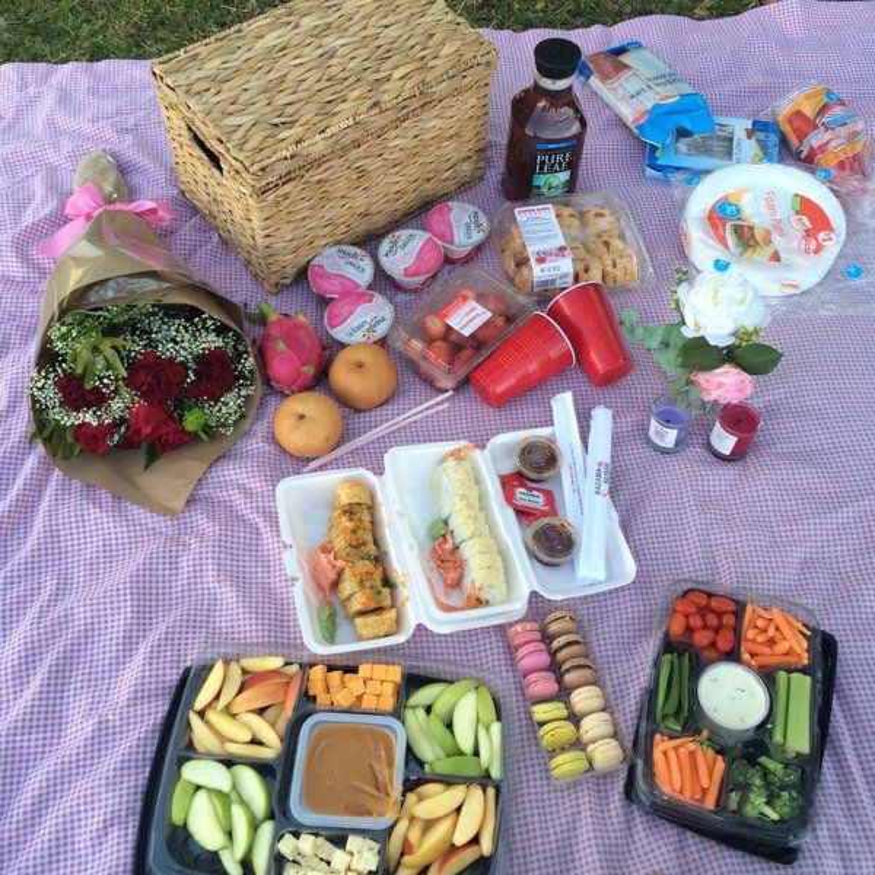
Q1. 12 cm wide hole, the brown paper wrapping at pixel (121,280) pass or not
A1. Nope.

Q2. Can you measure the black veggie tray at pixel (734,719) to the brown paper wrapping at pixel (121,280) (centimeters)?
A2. Roughly 87.2 cm in a straight line.

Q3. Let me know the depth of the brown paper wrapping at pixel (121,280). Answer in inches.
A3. I'd say 60.5 in.

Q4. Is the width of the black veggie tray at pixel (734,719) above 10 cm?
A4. Yep.

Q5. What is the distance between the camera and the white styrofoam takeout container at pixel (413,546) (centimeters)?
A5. That's 150.9 cm.

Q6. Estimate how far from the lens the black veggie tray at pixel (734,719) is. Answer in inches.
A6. Looks like 54.8 in.

